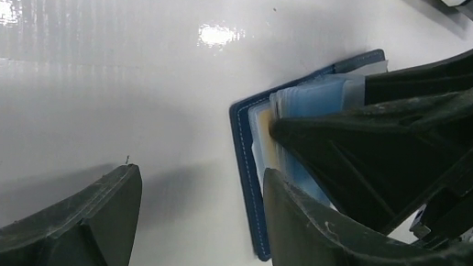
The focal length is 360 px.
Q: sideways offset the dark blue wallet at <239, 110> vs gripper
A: 0.019 metres to the right.
